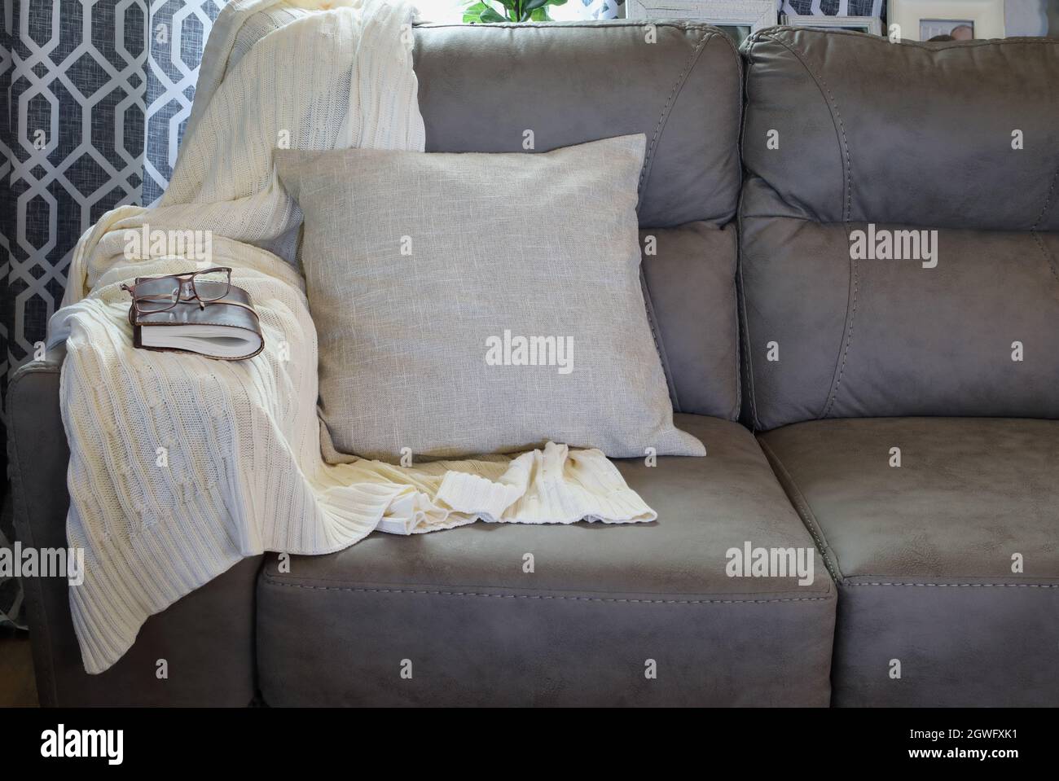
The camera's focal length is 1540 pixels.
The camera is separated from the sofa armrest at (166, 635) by 1.76 m.
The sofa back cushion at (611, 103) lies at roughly 2.23 m from the camera.
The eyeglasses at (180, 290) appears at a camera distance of 1.79 m.
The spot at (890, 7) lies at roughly 2.77 m from the camera.
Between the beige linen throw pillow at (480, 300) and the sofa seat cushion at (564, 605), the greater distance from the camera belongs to the beige linen throw pillow.
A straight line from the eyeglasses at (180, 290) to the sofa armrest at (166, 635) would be 0.40 m long.
